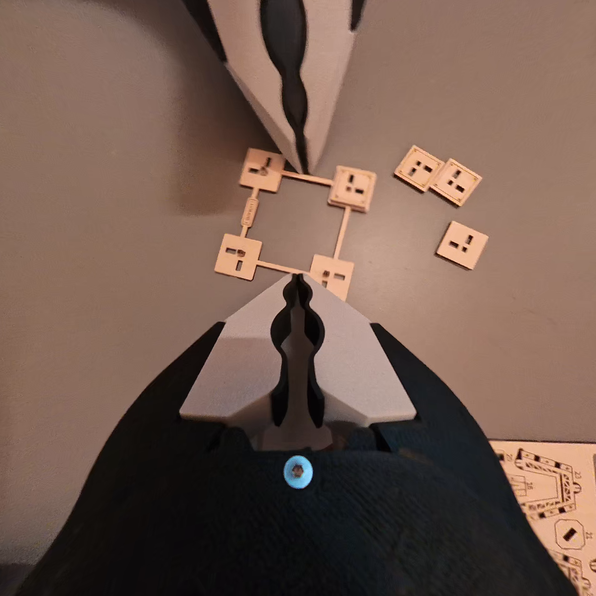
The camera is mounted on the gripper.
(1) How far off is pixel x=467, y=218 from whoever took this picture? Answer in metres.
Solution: 0.153 m, roughly.
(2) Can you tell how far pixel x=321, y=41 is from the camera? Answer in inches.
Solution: 4.3 in from the camera.
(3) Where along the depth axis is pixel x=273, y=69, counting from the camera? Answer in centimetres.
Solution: About 11.6 cm from the camera.
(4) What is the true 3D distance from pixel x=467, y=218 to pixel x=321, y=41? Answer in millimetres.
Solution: It's about 121 mm.
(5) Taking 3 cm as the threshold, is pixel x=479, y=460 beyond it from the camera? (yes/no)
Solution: Yes
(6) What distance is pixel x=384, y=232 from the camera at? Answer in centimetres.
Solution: Pixel x=384, y=232 sits about 15.6 cm away.
